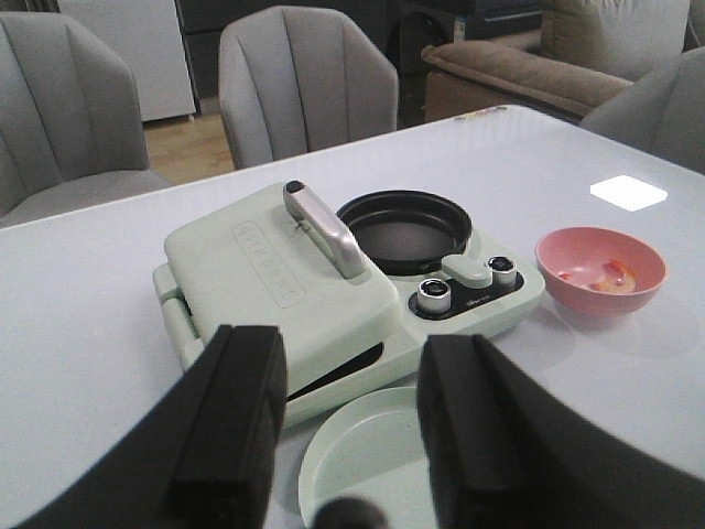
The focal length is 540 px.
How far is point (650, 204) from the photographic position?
81.6cm

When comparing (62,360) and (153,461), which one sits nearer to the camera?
(153,461)

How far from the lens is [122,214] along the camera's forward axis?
33.14 inches

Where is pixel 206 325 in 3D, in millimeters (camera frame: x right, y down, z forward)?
(-131, 76, 481)

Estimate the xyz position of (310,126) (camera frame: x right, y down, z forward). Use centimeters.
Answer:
(-12.0, -31.3, 148.9)

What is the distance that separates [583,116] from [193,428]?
1573 millimetres

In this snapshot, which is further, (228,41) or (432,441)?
(228,41)

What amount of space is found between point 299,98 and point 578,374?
1116 millimetres

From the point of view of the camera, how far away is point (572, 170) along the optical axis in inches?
36.22

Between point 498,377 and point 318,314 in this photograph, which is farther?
point 318,314

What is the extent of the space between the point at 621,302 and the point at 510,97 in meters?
1.251

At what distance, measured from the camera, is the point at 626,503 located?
0.062 meters

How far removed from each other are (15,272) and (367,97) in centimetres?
96.4

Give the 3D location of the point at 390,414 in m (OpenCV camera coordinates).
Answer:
(0.034, 0.161, 0.497)

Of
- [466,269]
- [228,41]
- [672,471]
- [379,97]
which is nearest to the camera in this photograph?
[672,471]

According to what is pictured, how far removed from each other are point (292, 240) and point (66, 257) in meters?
0.393

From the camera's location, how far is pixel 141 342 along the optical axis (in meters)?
0.601

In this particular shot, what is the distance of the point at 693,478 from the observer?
67 mm

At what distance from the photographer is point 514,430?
0.271 feet

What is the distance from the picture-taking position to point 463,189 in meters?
0.876

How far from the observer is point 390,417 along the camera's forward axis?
49.6 centimetres

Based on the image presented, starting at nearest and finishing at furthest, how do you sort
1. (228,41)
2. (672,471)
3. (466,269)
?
(672,471) < (466,269) < (228,41)

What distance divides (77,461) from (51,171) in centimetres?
136.1
